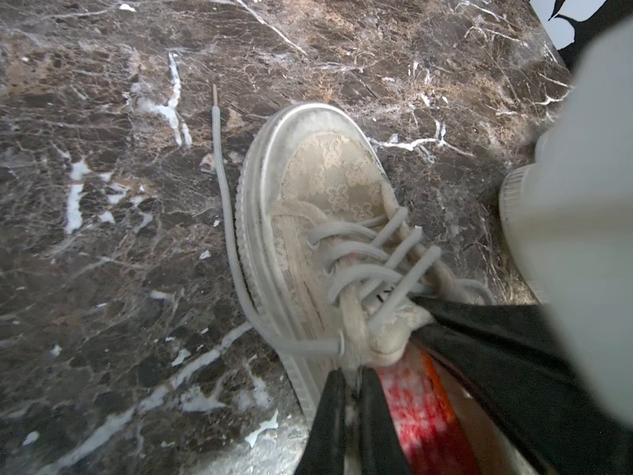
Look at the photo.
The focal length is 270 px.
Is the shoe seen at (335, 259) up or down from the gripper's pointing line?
Up
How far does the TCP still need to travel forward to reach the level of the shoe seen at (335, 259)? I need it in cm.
Approximately 3.2 centimeters
